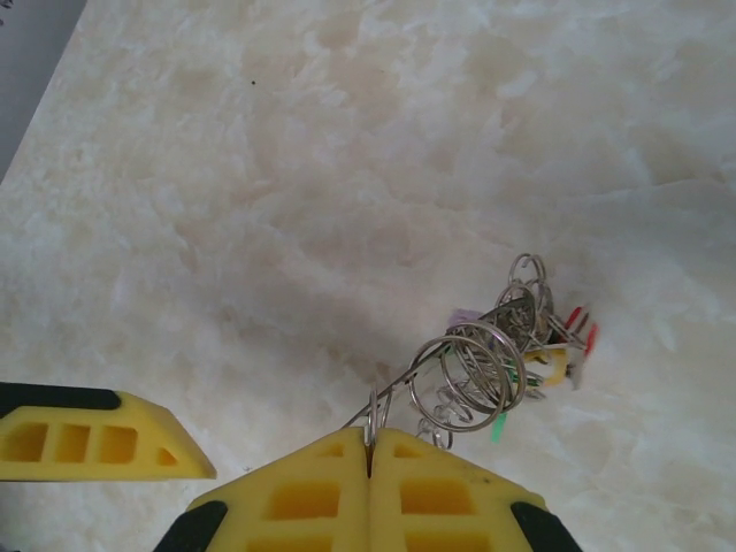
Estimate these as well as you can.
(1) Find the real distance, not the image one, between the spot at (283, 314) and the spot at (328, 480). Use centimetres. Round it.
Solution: 26 centimetres
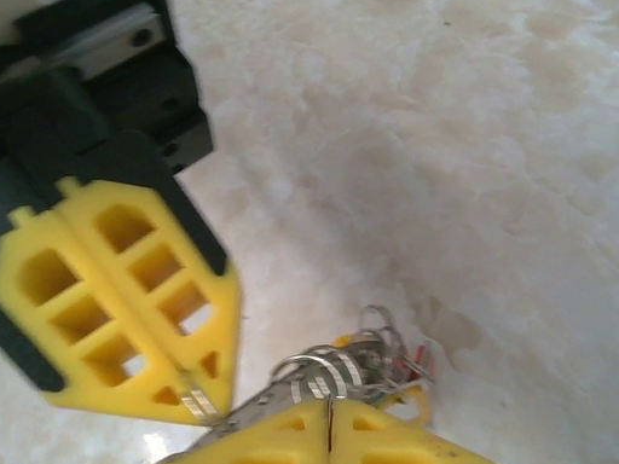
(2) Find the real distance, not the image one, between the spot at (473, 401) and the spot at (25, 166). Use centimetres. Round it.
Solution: 23 centimetres
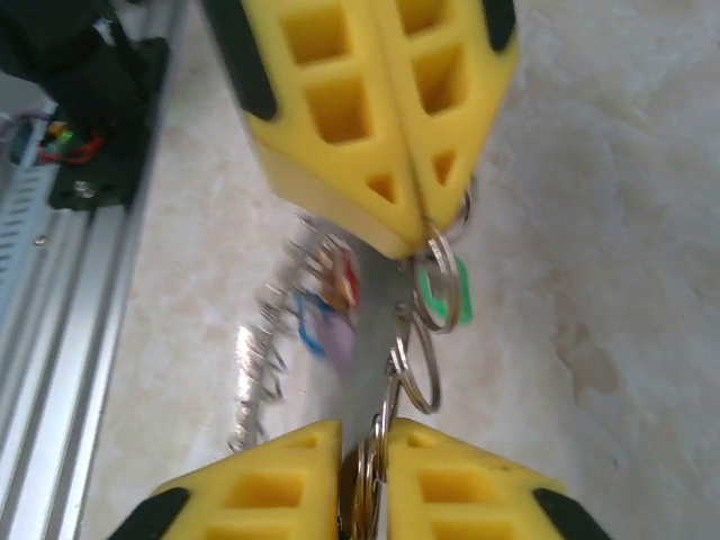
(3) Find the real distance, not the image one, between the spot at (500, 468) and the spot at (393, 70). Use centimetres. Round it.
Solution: 7 centimetres
